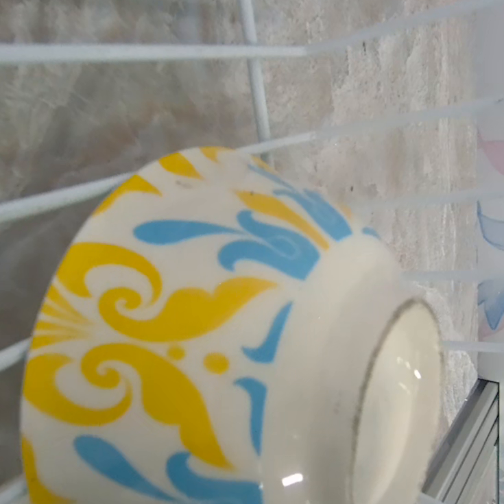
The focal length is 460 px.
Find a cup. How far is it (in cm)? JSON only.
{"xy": [233, 387], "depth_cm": 8.2}
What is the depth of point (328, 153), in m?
0.218
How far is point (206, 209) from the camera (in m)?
0.097
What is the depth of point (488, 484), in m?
0.534
